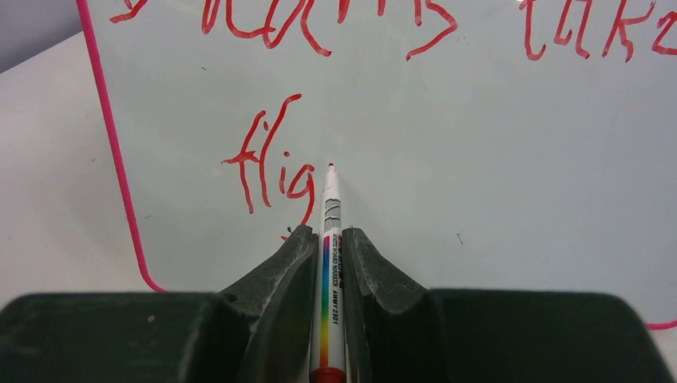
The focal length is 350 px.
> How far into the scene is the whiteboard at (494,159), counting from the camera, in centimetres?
21.5
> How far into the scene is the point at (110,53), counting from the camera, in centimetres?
20.5
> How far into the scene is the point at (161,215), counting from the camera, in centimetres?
24.6
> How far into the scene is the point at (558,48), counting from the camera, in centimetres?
18.7
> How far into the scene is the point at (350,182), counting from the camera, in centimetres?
22.7
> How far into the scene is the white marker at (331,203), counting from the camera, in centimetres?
16.6
